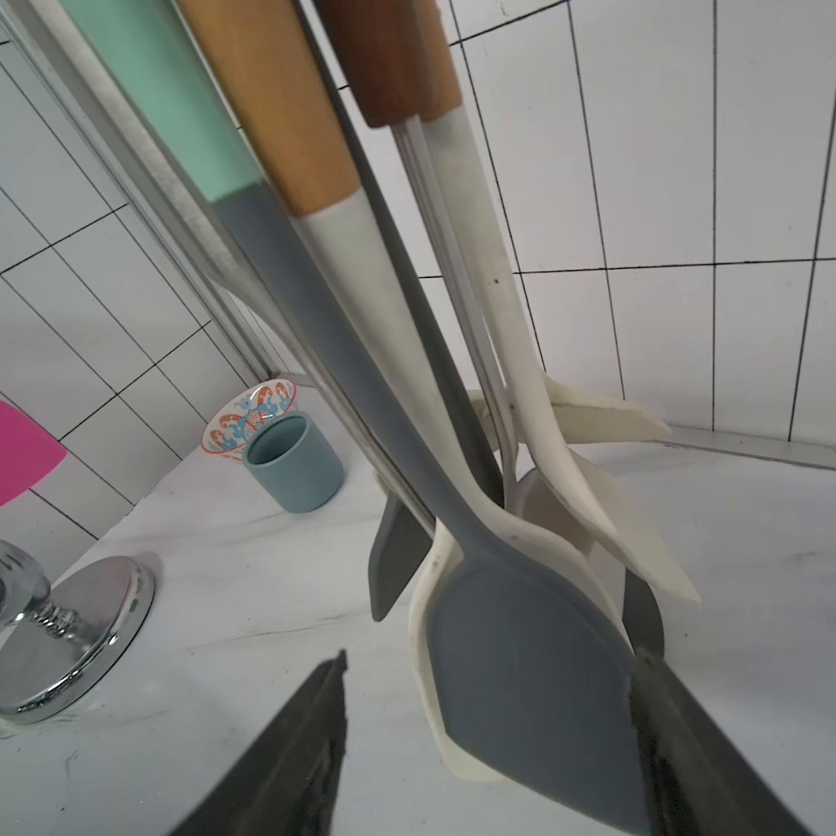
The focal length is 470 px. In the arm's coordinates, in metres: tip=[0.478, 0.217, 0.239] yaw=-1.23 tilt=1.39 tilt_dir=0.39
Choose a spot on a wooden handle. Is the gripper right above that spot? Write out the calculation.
Wooden handle: at (306, 132)
Where the gripper would land: below the picture
Offset right in the picture ≈ -0.011 m
Offset up in the picture ≈ 0.058 m
Picture right, in the arm's axes = (cos(yaw), sin(yaw)) = (cos(-1.23), sin(-1.23)) = (0.334, -0.942)
Picture up, in the arm's axes = (-sin(yaw), cos(yaw)) = (0.942, 0.334)
Move = offset right * picture right + offset up * picture up = -0.011 * (0.334, -0.942) + 0.058 * (0.942, 0.334) = (0.051, 0.030) m
New position = tip + move = (0.478, 0.217) + (0.051, 0.030) = (0.529, 0.247) m
Length of the move = sqrt(0.051^2 + 0.030^2) = 0.059 m
Lined up (within 0.02 m)? 0.059 >= 0.02, so no
